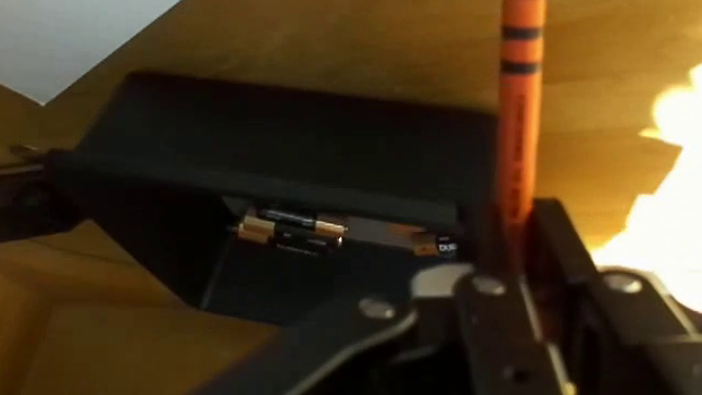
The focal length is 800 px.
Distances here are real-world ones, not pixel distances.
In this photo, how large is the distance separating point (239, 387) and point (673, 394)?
53mm

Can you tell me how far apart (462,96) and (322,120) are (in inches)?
1.94

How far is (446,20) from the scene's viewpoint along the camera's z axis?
0.237 metres

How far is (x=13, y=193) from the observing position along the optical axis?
43.6 cm

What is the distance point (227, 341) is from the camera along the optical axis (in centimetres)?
56.1

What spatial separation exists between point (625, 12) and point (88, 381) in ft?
1.712

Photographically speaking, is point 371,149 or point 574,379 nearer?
point 574,379

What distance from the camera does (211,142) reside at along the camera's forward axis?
27.3cm

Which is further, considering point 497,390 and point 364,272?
point 364,272

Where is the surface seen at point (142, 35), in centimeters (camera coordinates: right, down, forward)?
(-7.5, -5.9, 28.7)

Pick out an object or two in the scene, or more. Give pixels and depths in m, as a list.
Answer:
- orange crayon (523,91): 0.146 m

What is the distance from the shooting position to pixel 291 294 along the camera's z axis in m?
0.417

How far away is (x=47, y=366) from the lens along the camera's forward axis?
0.646 meters

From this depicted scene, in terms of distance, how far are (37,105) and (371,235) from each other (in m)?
0.168

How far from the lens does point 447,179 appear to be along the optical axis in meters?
0.250

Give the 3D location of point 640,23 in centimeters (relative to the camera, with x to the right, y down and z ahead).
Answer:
(8.1, -4.9, 21.9)

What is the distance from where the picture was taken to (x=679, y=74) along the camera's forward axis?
0.236 metres

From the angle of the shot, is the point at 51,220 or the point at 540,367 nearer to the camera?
the point at 540,367
